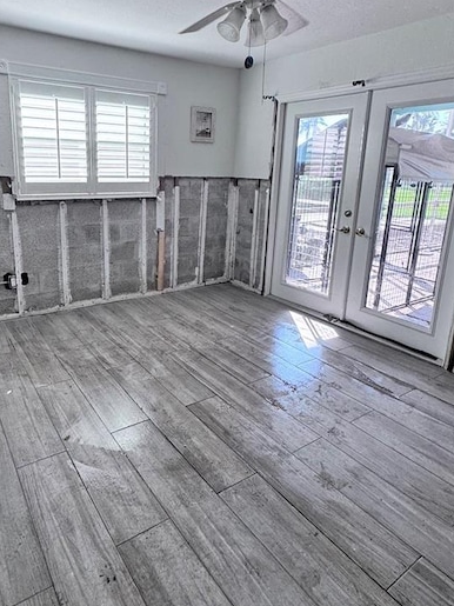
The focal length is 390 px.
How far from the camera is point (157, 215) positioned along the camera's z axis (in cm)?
407

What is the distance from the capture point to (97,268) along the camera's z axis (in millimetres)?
3804

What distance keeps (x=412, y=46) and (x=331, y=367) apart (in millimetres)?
2416

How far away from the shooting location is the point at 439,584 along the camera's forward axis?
5.34 feet

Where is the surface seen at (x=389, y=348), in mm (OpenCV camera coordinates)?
(1284, 332, 3447)

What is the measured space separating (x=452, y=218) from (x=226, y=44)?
232cm

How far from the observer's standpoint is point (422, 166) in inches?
121

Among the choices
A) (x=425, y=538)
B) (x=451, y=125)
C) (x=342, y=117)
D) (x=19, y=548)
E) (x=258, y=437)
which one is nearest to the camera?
(x=19, y=548)

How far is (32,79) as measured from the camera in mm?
2928

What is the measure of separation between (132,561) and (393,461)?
4.43ft

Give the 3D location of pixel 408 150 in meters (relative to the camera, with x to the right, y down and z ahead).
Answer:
(1.38, -1.21, 3.12)

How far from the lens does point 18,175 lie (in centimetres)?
307

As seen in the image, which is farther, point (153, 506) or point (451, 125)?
point (451, 125)

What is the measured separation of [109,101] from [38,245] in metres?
1.51

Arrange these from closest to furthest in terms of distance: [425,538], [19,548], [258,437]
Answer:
[19,548]
[425,538]
[258,437]

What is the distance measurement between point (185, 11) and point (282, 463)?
9.43 ft

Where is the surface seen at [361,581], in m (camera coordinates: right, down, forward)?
(0.46, 0.97, 1.59)

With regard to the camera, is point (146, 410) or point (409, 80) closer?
point (146, 410)

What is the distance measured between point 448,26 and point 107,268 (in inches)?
131

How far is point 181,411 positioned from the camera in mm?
2401

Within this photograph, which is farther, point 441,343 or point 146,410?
point 441,343

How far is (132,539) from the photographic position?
161 centimetres

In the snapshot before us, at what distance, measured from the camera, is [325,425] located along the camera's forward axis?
2.41 meters
